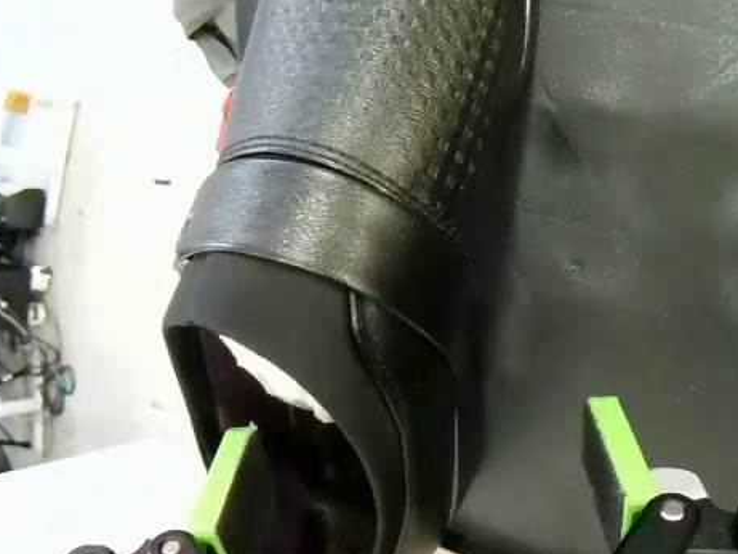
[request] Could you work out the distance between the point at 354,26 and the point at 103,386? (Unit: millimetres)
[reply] 2202 millimetres
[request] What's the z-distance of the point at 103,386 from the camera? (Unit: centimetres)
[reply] 202.6 centimetres
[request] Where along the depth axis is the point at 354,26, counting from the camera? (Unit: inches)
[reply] 4.9 inches
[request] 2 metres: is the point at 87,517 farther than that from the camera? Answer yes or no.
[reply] no
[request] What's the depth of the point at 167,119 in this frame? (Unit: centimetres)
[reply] 180.1 centimetres
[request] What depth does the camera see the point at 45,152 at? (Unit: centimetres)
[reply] 216.9 centimetres
